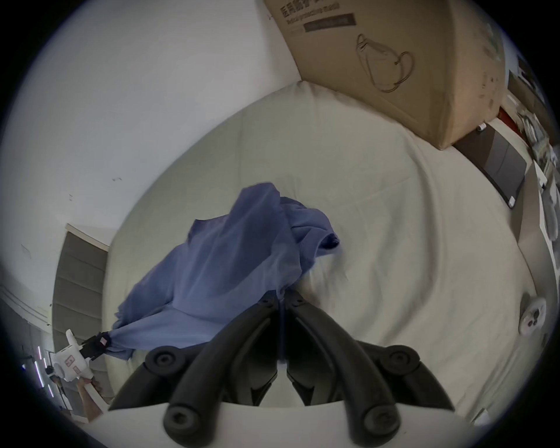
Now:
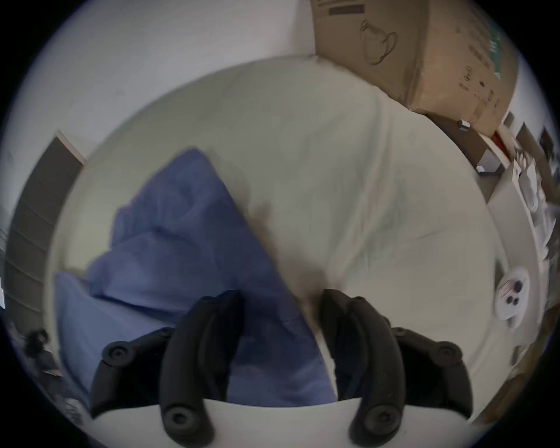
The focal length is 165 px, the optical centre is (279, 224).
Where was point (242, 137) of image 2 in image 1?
hidden
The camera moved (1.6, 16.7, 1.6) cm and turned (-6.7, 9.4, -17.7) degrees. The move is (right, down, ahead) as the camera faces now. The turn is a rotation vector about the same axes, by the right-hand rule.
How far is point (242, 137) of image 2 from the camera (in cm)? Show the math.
Match in image 1: hidden, so can't triangulate
Estimated depth ≈ 16.2 cm
